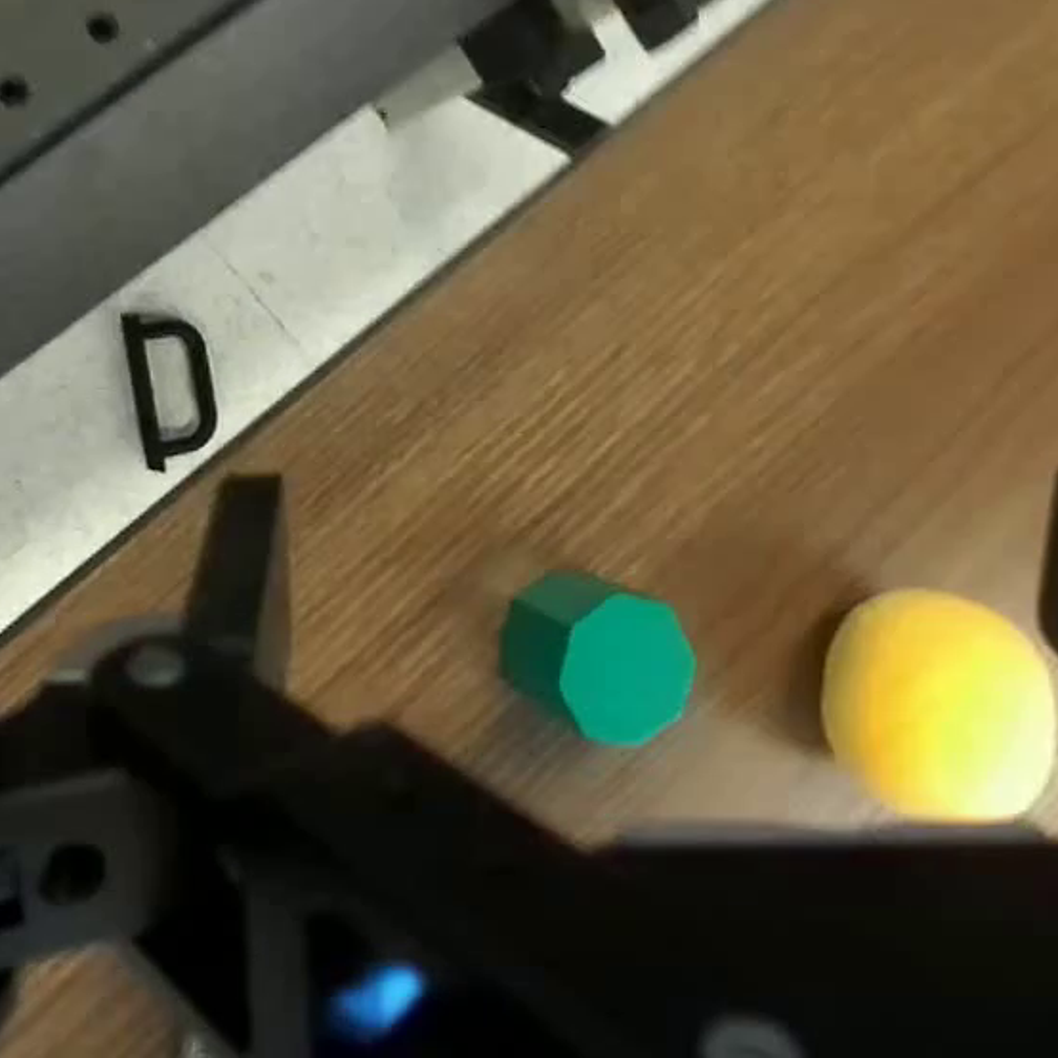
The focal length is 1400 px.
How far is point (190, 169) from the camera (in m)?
0.333
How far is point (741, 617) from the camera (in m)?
0.411
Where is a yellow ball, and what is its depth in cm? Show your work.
Position in the image: (934, 678)
Edge pixels: (822, 705), (1053, 705)
Size in the image = 1053 - 822 = 231 px
True size ≈ 5.9 cm
Depth = focal length × true size / size in the image = 1400 × 5.9 / 231 = 35.8 cm
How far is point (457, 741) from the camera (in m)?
0.387
